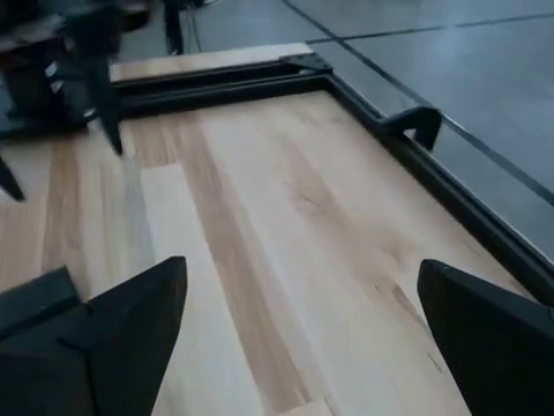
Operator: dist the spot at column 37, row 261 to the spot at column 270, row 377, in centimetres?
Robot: 21.3 cm.
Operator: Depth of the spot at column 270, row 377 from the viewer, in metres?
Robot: 0.242 m.
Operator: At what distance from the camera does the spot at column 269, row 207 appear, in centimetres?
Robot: 36.0 cm.
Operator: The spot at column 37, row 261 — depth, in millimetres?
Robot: 304 mm.
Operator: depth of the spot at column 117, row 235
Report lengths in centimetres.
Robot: 32.8 cm.
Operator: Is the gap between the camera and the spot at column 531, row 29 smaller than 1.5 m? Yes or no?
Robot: No.
